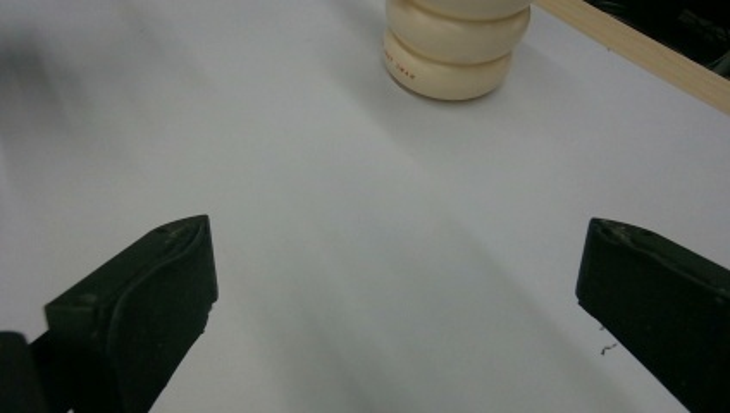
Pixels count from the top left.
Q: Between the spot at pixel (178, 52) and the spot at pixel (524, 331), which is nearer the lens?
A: The spot at pixel (524, 331)
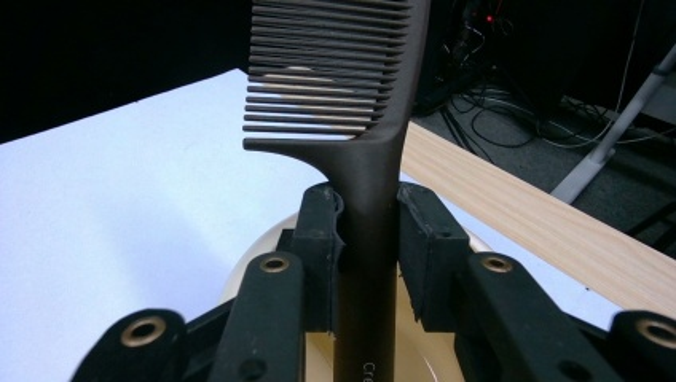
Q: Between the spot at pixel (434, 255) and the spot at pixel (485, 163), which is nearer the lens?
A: The spot at pixel (434, 255)
